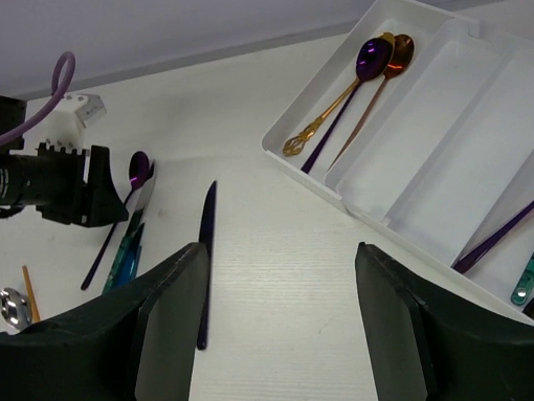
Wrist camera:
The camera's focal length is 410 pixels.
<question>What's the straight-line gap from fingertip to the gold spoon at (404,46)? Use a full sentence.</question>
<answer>The distance from the fingertips to the gold spoon at (404,46) is 44.4 cm.</answer>
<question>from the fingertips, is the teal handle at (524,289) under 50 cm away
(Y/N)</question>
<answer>Y</answer>
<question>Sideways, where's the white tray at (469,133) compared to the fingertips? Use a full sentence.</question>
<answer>The sideways correction needed to align the end effector with the white tray at (469,133) is 21.2 cm to the right.</answer>
